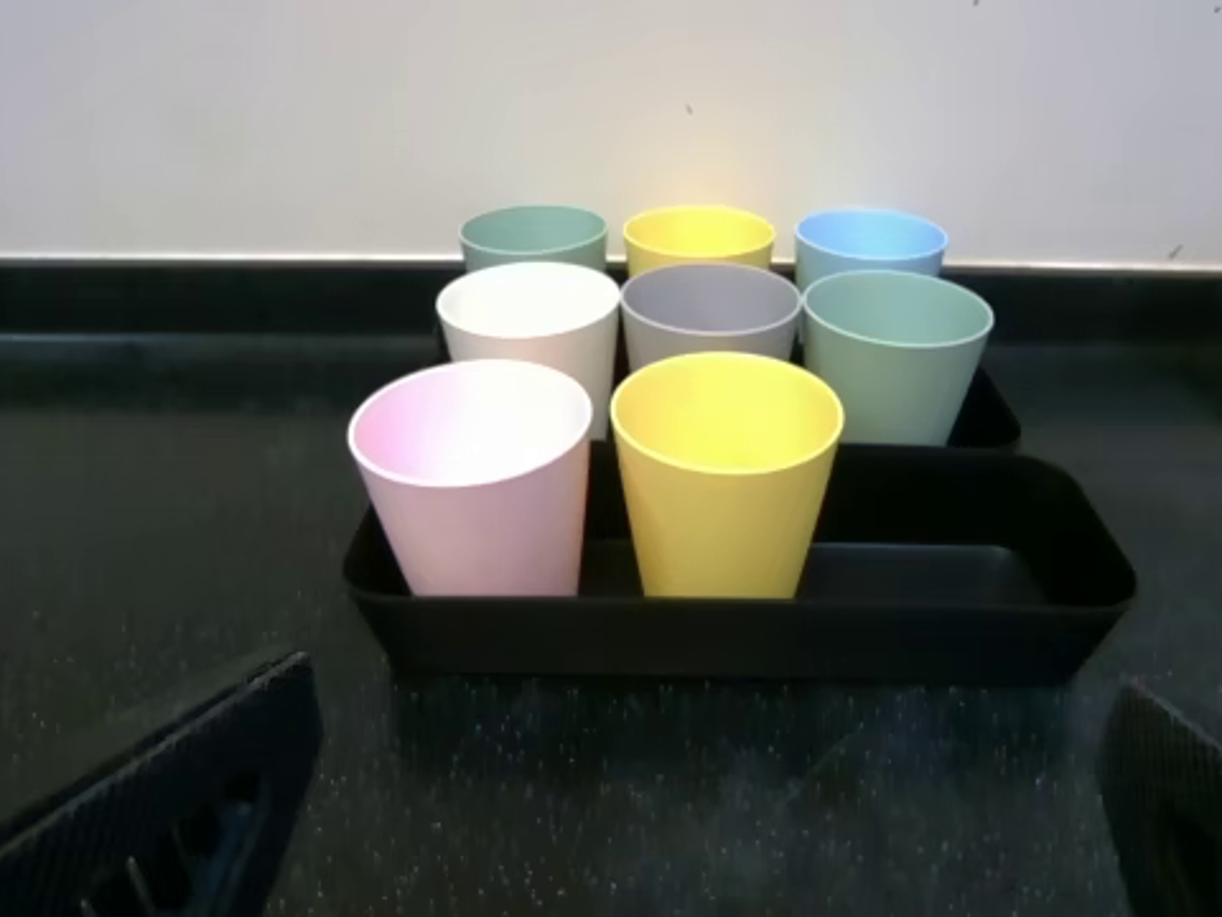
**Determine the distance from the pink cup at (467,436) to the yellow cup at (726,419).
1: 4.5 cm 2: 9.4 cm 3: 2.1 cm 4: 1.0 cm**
2

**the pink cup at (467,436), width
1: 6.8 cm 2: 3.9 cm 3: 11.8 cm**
1

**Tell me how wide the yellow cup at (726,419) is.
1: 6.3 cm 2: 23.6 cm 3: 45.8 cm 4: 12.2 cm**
1

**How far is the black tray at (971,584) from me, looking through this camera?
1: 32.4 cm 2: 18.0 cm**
1

